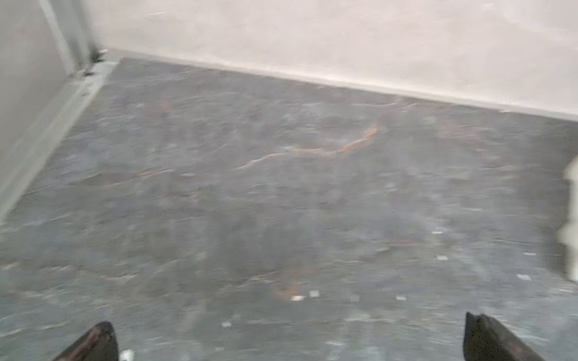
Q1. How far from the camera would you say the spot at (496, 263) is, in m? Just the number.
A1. 0.328

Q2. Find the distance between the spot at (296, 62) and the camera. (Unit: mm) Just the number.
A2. 485

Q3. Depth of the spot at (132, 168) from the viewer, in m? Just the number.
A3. 0.367

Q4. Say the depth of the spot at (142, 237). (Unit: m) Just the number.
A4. 0.323

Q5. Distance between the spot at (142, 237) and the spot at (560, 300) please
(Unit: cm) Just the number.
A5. 36.3

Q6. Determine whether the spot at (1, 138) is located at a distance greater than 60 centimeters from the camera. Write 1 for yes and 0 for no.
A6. 0

